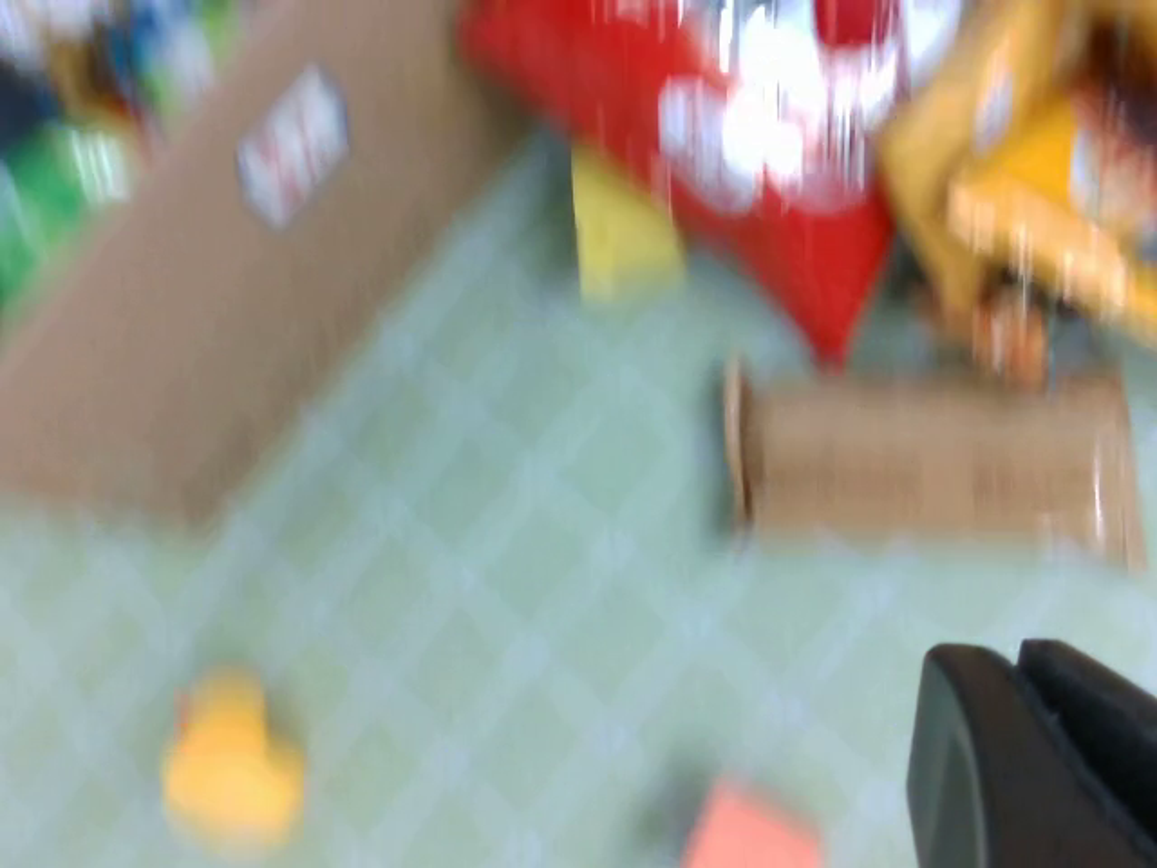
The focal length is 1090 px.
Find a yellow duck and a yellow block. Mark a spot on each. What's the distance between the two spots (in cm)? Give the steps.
Yellow duck: pixel (232, 765), depth ~ 40.5 cm
Yellow block: pixel (620, 230), depth ~ 37.5 cm
Offset in the image plane ~ 23.9 cm
Depth offset = 40.5 - 37.5 = 3.0 cm
Straight-line distance = sqrt(offset in the image plane**2 + depth offset**2) = sqrt(23.9**2 + 3.0**2) = 24.1 cm
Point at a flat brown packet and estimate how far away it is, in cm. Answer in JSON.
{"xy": [922, 467], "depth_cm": 36.0}
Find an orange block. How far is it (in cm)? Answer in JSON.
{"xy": [751, 836], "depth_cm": 34.0}
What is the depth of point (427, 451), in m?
0.44
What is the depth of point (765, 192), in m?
0.33
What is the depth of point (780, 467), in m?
0.38
